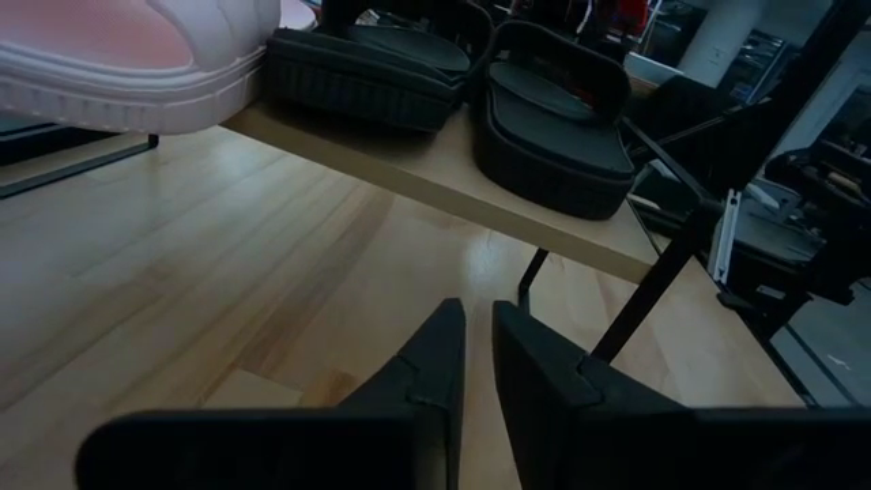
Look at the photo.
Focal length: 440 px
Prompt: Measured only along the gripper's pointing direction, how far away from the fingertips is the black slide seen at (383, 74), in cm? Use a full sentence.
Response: The along-axis distance from the fingertips to the black slide seen at (383, 74) works out to 12.3 cm.

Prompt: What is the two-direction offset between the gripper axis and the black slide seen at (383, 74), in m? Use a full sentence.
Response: It's 0.036 m to the left and 0.062 m up in the gripper's frame.

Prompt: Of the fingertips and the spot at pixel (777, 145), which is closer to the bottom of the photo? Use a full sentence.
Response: The fingertips are nearer the bottom of the photo than the spot at pixel (777, 145).

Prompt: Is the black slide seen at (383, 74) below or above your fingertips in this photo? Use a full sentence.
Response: The black slide seen at (383, 74) appears above the fingertips in the photo.

